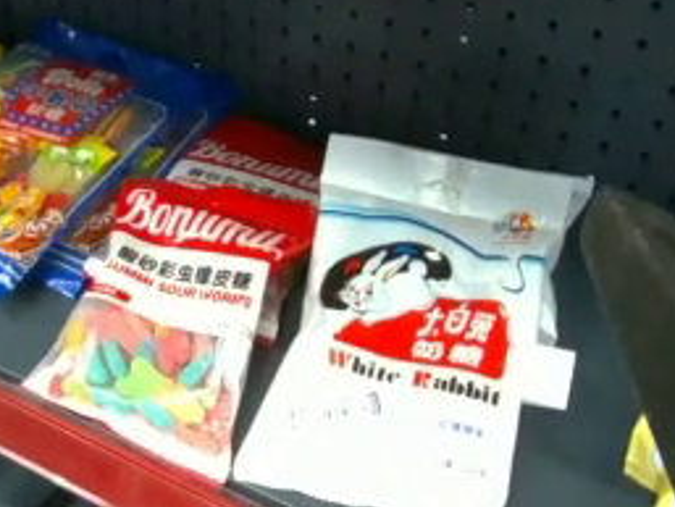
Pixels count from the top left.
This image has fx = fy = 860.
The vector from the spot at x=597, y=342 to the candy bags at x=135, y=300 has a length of 0.271 m.
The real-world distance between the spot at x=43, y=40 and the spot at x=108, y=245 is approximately 0.232 m.
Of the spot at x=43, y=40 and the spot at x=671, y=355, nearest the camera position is the spot at x=671, y=355.
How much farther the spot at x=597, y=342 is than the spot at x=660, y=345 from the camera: 0.423 m.
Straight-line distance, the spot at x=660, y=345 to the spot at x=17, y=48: 0.619 m.
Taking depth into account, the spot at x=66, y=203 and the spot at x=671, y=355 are 0.474 m apart.
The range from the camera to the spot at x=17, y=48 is 0.637 m.
